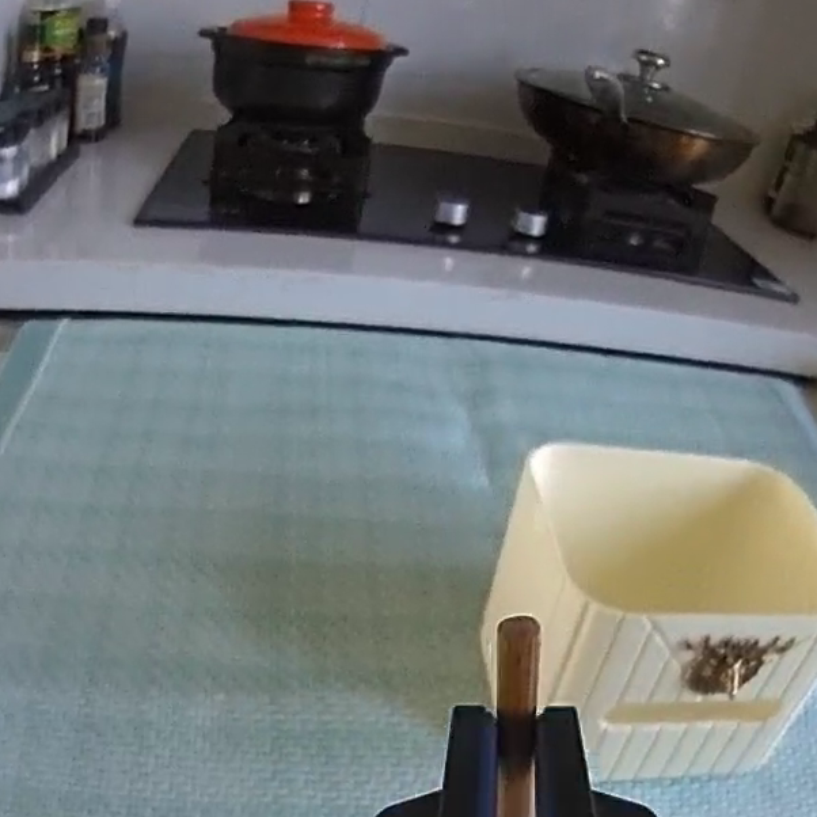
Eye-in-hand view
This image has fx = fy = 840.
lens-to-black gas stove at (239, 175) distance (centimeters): 85
